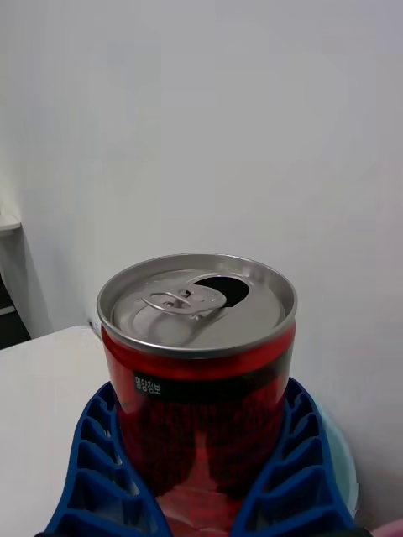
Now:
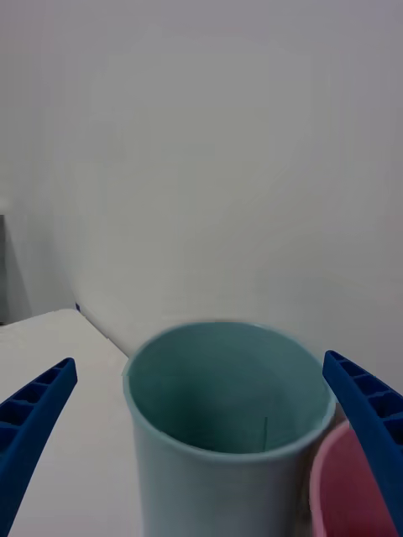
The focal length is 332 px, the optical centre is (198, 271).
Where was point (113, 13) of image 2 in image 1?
[108, 25]
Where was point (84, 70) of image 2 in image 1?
[83, 86]
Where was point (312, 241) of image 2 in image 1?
[329, 295]
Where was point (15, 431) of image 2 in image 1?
on the gripper
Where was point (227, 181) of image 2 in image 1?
[230, 216]
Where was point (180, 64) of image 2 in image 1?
[177, 82]
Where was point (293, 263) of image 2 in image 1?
[306, 316]
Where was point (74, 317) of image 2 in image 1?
[82, 337]
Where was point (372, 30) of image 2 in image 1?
out of view
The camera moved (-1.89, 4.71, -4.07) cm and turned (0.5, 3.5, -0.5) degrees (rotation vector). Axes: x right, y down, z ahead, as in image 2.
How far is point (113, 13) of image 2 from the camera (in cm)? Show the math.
In image 1: (108, 25)
Lens distortion: too large to triangulate
Depth by eye ≈ 43.9 cm
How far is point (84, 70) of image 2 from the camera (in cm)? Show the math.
In image 1: (83, 86)
Lens distortion: small
Without the rotation = (83, 86) rotated by (-0.5, -3.5, 0.5) degrees = (62, 84)
Parallax in x = 62 - 84 = -22 px
Pixels from centre = 62 - 198 = -136 px
Depth = (focal length × move right - pixels from centre × move ahead) / parallax = (332 × (-1.89) - (-136) × (-4.07)) / (-22) = (-627.48 - 553.52) / (-22) = -1181 / (-22) = 53.7 cm
